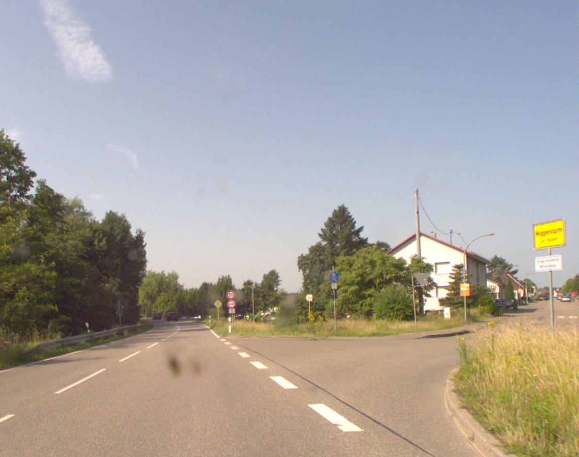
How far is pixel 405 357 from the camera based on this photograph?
43.1 ft

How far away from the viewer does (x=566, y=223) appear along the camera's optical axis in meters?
13.1

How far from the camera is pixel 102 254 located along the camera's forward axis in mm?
61116

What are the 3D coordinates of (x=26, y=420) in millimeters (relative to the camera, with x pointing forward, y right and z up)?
(6062, -3657, -2609)

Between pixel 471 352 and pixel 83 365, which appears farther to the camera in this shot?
pixel 83 365

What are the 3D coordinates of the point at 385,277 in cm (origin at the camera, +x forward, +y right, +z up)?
(3496, 605, -337)

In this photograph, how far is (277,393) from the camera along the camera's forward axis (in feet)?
26.4

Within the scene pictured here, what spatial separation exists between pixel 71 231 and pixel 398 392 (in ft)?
159

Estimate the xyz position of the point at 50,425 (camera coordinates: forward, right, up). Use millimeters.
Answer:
(5755, -3124, -2521)

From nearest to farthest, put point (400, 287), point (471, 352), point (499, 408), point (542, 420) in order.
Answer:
point (542, 420) < point (499, 408) < point (471, 352) < point (400, 287)

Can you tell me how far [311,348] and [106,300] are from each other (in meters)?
40.0

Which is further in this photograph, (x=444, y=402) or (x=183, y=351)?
(x=183, y=351)

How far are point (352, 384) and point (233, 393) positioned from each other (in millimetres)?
2181

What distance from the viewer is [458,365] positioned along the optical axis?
9401 millimetres

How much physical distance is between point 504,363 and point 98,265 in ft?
196

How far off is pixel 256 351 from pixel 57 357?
766 cm

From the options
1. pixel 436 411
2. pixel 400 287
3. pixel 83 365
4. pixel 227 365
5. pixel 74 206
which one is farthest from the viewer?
pixel 74 206

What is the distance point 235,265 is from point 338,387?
25.5 meters

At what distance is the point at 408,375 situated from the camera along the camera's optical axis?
956 centimetres

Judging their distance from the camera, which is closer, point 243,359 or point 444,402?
point 444,402

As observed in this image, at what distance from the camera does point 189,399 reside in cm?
748

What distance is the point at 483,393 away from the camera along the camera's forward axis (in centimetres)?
659

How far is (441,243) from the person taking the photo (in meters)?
61.4
